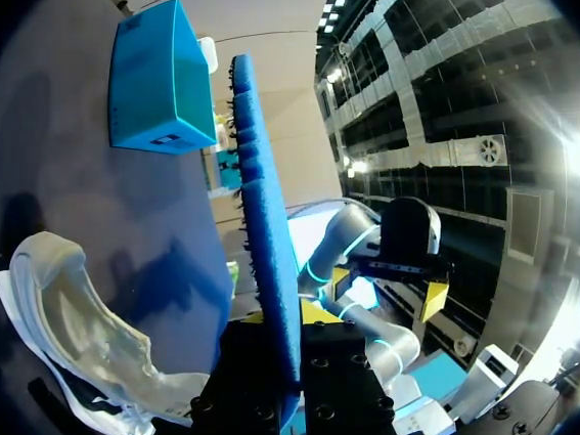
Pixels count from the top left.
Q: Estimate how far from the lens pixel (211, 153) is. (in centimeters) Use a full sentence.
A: The distance between the lens and pixel (211, 153) is 160 centimeters.
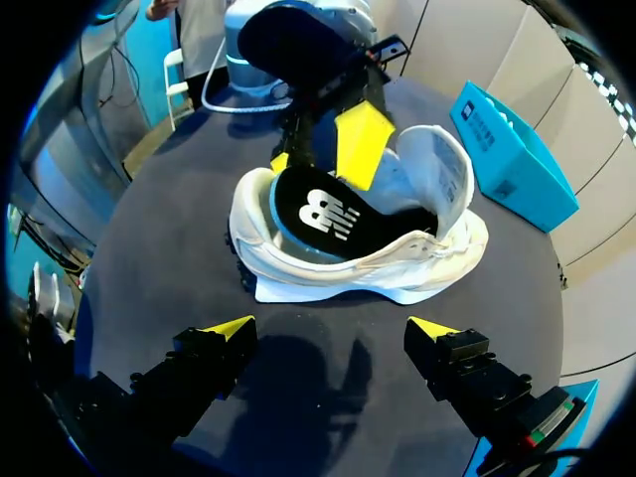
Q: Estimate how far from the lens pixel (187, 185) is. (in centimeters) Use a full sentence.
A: The distance between the lens and pixel (187, 185) is 24 centimeters.
